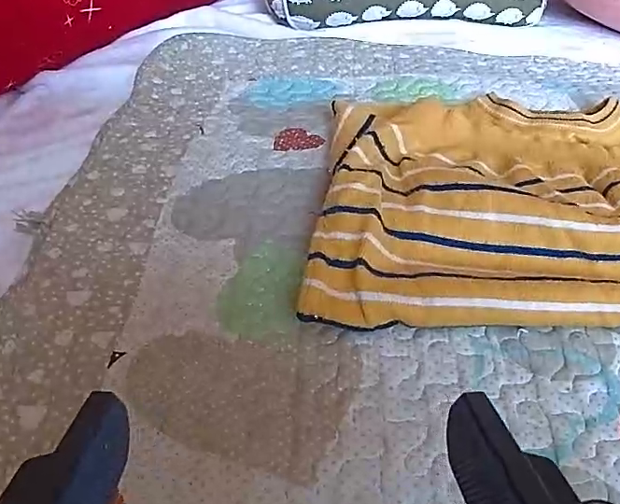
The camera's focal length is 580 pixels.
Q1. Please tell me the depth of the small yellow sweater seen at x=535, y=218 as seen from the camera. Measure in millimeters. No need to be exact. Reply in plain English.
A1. As far as I can tell, the small yellow sweater seen at x=535, y=218 is 359 mm from the camera.

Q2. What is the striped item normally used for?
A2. Wearing as clothing

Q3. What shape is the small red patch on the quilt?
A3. A heart

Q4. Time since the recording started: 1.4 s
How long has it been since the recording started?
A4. 1.4 s

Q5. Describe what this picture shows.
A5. A folded yellow striped top lies on a patterned quilt, with two dark gripper fingers at the bottom of the view.

